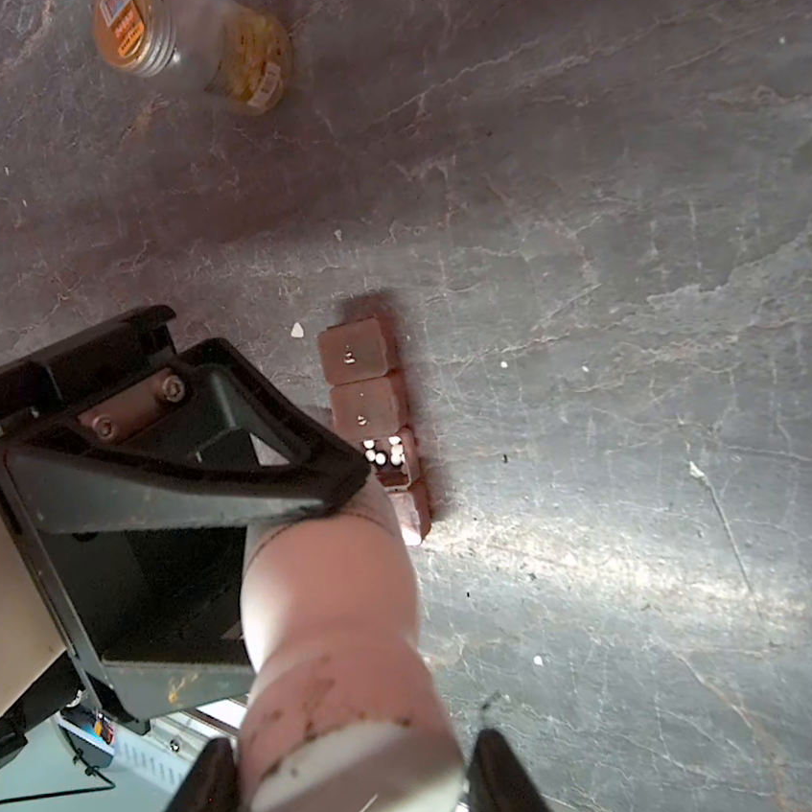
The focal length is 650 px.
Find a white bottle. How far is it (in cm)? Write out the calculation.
Location: (352, 760)
Endpoints: (249, 708), (424, 662)
Apparent span = sqrt((424 - 249)^2 + (708 - 662)^2) = 181 px
Actual span: about 2.6 cm
Depth = focal length * actual span / apparent span = 650 * 2.6 / 181 = 9.3 cm
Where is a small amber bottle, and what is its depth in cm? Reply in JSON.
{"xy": [174, 33], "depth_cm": 28.6}
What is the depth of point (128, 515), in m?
0.142
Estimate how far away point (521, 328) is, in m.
0.313
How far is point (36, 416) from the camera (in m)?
0.165
